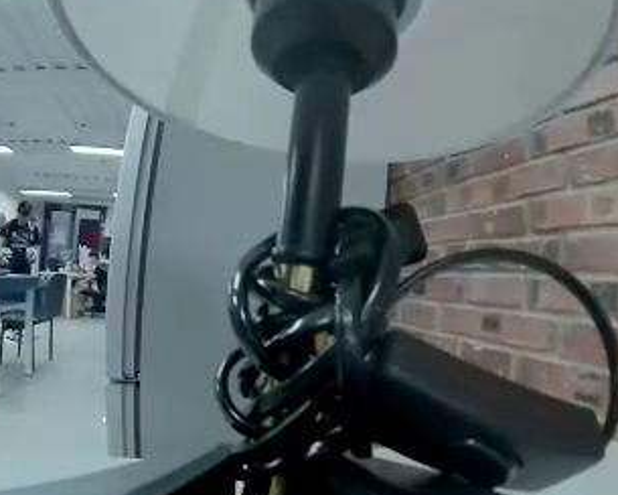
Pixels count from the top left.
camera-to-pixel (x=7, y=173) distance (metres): 3.438
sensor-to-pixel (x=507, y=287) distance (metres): 0.455
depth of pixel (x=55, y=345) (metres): 2.451
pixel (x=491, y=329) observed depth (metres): 0.466
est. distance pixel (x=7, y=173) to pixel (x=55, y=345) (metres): 3.106
